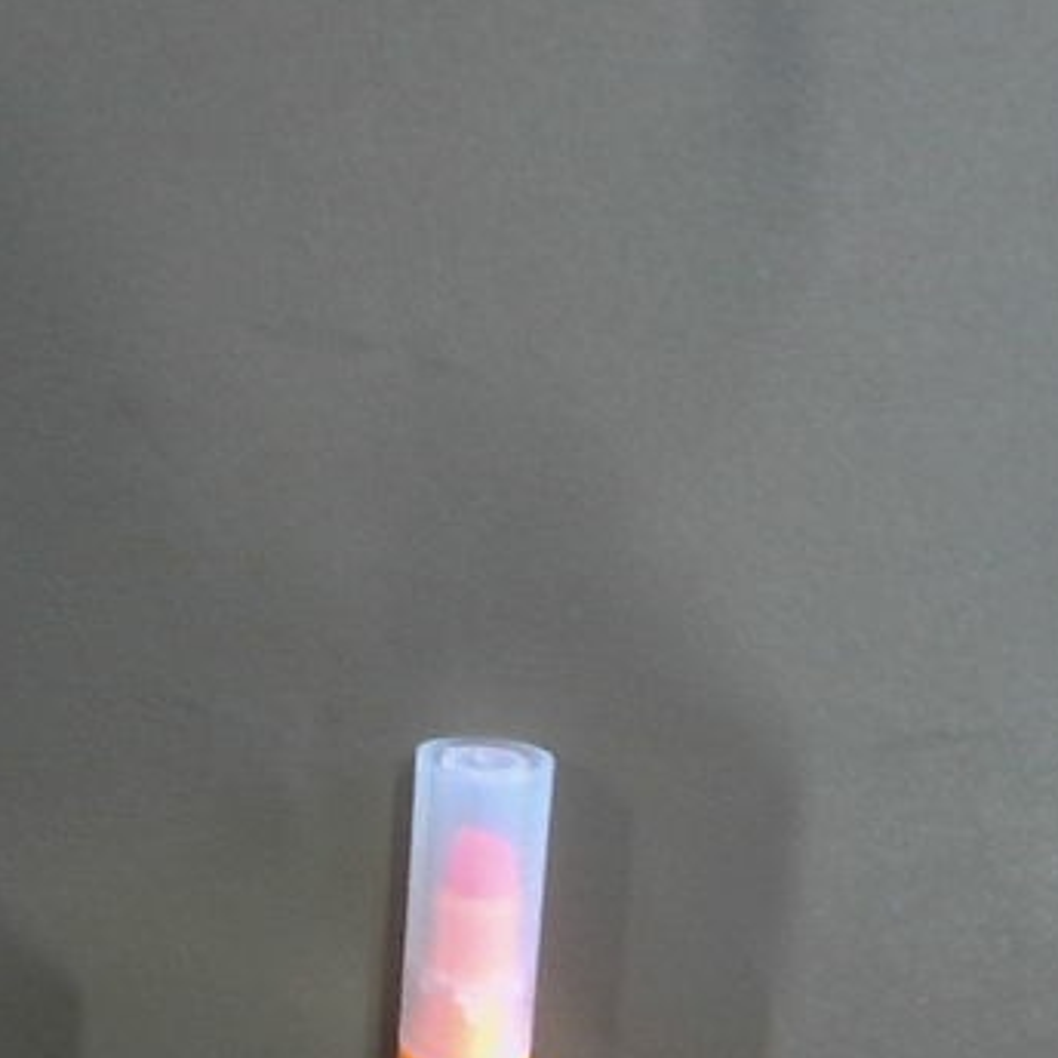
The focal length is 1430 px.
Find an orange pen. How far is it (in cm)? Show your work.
Position in the image: (478, 788)
Edges: (402, 1011), (531, 1019)
Apparent span = √((531 − 402)² + (1019 − 1011)²) = 129 px
Actual span ≈ 1.5 cm
Distance = focal length × actual span ÷ apparent span = 1430 × 1.5 ÷ 129 = 16.6 cm
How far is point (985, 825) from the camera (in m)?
0.170
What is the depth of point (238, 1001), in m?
0.174
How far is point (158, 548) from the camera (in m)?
0.166
